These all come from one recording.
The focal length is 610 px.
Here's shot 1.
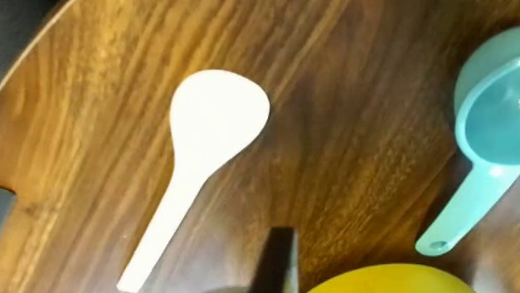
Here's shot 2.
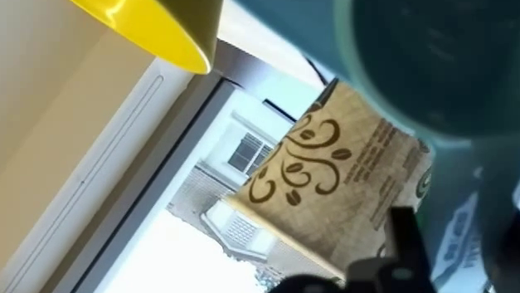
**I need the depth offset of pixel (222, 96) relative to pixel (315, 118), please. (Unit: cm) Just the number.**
153

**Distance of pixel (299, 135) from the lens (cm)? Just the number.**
28

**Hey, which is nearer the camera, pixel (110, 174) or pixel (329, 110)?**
pixel (329, 110)

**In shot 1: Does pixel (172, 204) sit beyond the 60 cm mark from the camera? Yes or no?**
No

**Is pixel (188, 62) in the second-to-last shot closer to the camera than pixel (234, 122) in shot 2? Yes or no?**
Yes

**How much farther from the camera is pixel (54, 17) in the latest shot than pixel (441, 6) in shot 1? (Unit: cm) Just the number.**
146

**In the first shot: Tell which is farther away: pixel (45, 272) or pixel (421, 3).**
pixel (45, 272)

